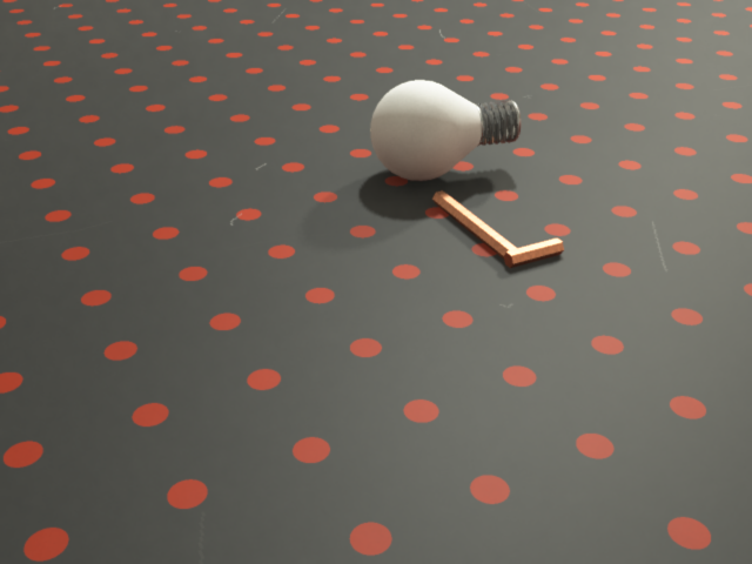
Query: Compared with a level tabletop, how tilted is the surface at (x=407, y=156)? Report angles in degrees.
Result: 80
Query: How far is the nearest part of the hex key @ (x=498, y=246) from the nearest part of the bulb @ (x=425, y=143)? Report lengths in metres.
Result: 0.009
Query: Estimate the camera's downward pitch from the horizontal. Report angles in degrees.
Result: 32
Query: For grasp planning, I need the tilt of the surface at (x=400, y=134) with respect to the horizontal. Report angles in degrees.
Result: 74
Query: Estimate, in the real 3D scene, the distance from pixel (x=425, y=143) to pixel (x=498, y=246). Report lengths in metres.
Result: 0.053
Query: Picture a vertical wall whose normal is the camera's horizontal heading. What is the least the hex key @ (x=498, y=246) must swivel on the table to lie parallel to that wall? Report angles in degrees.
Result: 63
